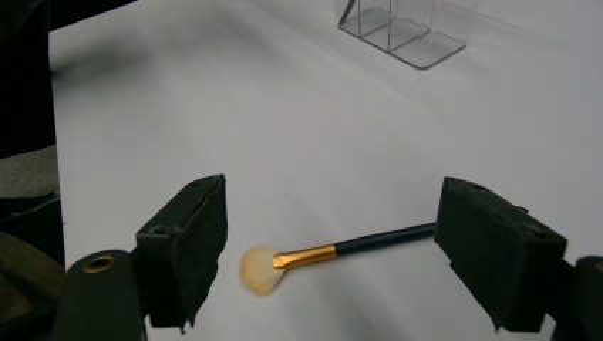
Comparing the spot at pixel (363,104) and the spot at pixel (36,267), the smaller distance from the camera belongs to the spot at pixel (363,104).
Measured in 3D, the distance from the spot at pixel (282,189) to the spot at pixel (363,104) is 10.1 cm.
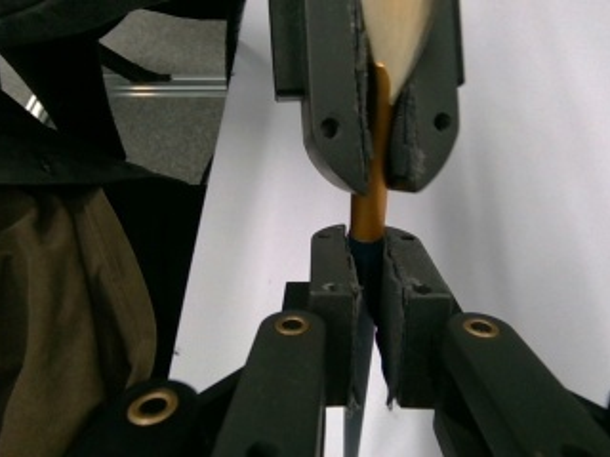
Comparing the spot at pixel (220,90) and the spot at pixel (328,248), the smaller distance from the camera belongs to the spot at pixel (328,248).
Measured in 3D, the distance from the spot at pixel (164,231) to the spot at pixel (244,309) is 17.3 cm.
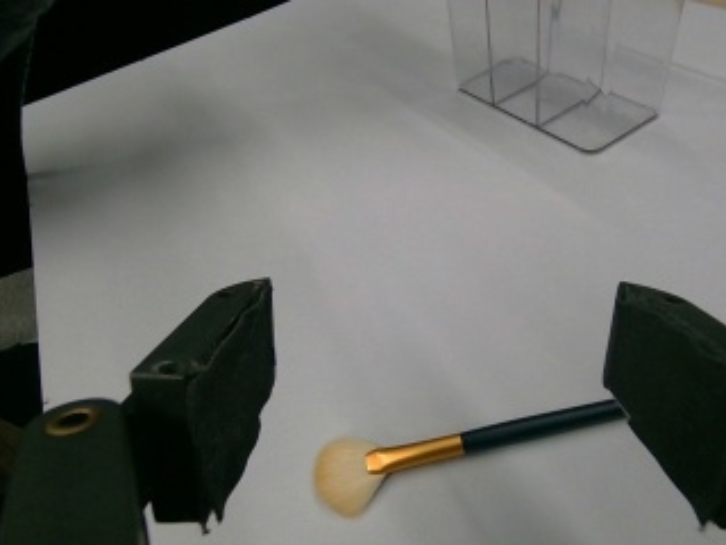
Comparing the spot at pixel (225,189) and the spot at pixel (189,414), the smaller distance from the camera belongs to the spot at pixel (189,414).
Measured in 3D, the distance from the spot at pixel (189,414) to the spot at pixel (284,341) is 16.5 cm.
